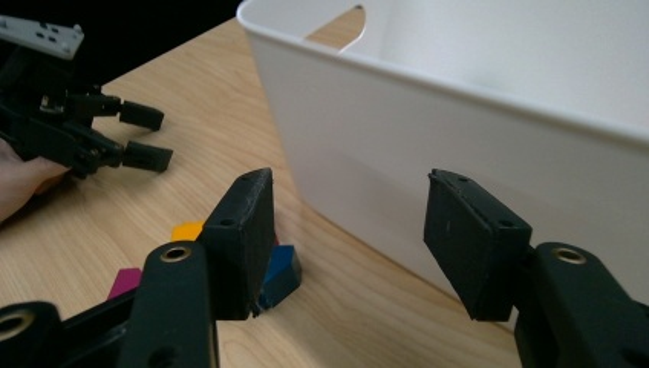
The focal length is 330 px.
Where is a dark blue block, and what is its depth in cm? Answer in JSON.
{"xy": [279, 272], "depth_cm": 19.8}
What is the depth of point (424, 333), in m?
0.192
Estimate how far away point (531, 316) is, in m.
0.068
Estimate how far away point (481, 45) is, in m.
0.260
